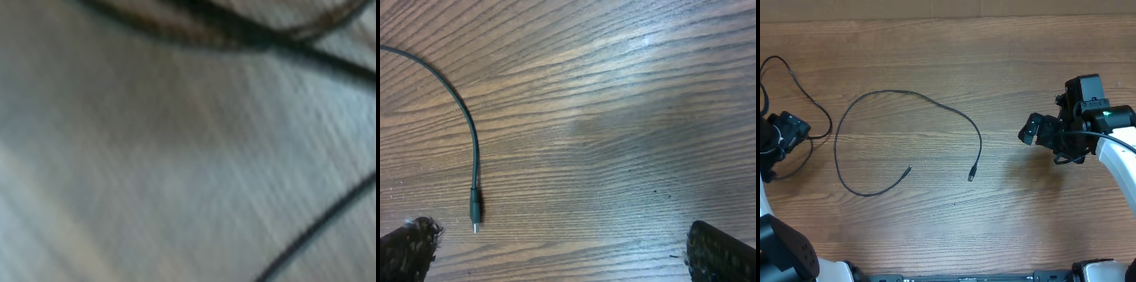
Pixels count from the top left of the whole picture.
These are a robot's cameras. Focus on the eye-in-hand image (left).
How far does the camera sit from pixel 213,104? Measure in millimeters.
233 millimeters
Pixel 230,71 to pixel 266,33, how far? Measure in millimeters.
18 millimeters
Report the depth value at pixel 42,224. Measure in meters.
0.245 meters
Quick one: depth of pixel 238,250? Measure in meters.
0.248 meters
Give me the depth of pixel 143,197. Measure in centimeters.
24.2 centimeters
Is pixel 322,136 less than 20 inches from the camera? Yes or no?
Yes
